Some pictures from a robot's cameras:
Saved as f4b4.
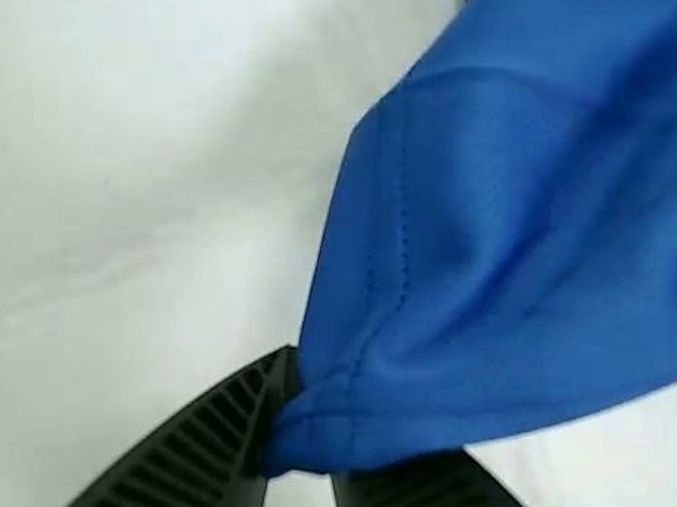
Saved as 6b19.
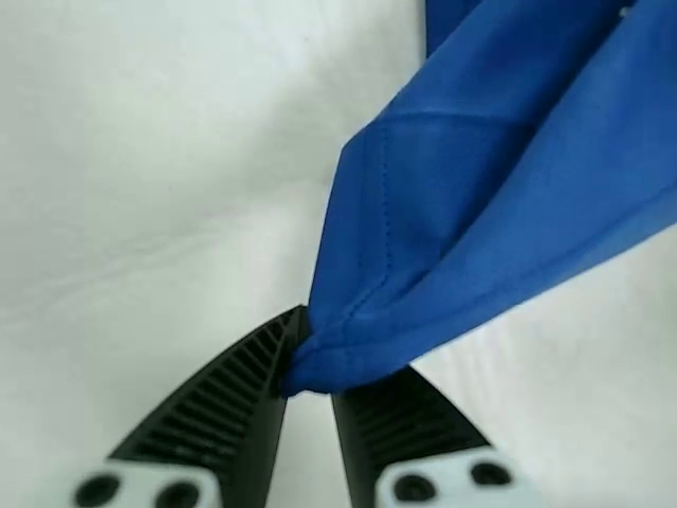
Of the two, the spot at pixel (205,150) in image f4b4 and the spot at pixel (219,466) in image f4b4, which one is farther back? That's the spot at pixel (205,150) in image f4b4.
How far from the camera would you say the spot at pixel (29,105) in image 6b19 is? 18.4cm from the camera.
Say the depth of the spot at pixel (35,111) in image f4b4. Roughly 18.4cm.
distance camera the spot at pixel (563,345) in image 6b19 Estimated at 18.3cm.
